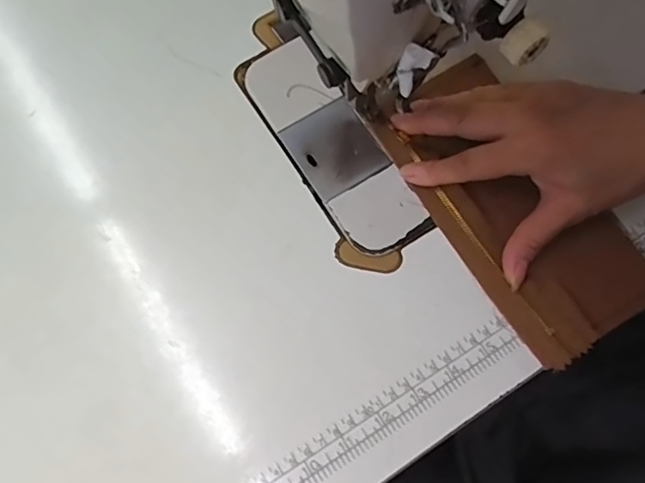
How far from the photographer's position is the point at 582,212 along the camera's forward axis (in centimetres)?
28.5

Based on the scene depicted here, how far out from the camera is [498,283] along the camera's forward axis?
305 millimetres

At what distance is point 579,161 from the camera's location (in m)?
0.26

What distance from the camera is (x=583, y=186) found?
272mm

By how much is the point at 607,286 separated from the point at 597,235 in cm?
3.5

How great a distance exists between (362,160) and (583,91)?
0.14 m

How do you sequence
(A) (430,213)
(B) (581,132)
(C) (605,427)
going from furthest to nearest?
(C) (605,427)
(A) (430,213)
(B) (581,132)

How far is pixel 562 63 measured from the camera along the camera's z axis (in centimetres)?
43.5

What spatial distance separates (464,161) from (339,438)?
18.4cm

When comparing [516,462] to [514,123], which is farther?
[516,462]

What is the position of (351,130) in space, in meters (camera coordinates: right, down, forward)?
(0.022, -0.080, 0.354)

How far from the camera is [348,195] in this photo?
1.104 ft

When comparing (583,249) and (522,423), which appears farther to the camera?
(522,423)

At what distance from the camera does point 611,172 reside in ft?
0.86

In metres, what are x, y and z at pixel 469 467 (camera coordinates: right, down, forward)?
(0.128, 0.195, 0.413)

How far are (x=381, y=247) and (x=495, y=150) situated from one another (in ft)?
0.31

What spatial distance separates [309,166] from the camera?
345 mm

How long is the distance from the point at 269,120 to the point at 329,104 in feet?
0.15

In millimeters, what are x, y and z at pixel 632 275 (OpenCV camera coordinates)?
(198, 22, 299)

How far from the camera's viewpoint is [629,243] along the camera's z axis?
30.5 cm

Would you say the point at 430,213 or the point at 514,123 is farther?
the point at 430,213

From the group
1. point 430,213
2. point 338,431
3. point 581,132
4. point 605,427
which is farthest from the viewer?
point 605,427

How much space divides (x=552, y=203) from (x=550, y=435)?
0.27 meters
